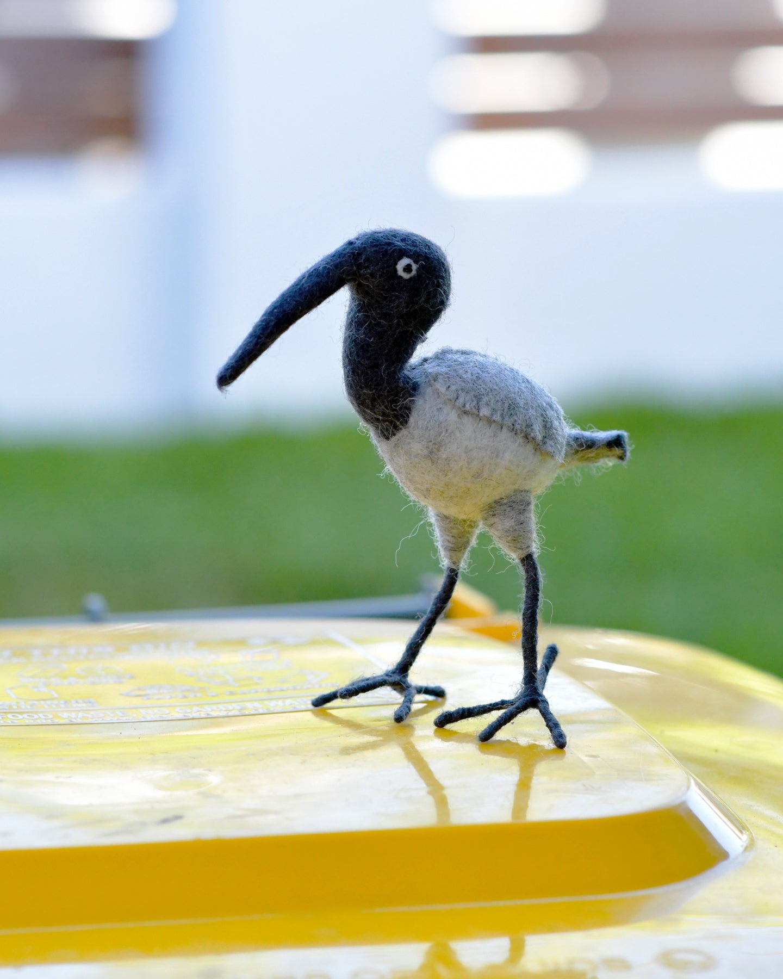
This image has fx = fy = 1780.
[INFO] the felt bird figurine breadth: 10.5 cm
[INFO] the felt bird figurine longest dimension: 17.5 cm
[INFO] the felt bird figurine z-depth: 55.9 cm
